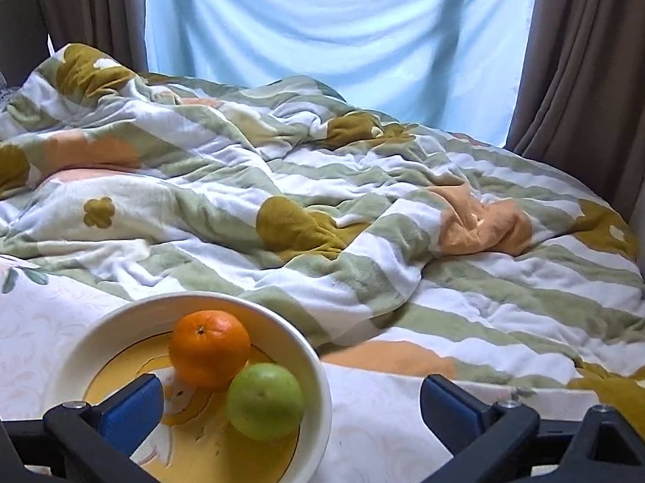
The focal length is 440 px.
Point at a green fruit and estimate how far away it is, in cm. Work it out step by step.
Location: (264, 396)
Opposite edges: (226, 401), (302, 401)
Apparent span = 302 - 226 = 76 px
True span ≈ 4.7 cm
Distance = focal length * true span / apparent span = 440 * 4.7 / 76 = 27.2 cm
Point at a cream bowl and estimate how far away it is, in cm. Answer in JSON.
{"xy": [143, 319], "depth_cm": 33.0}
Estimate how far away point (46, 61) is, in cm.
95.4
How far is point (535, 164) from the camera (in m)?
1.007
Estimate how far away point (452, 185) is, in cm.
83.8
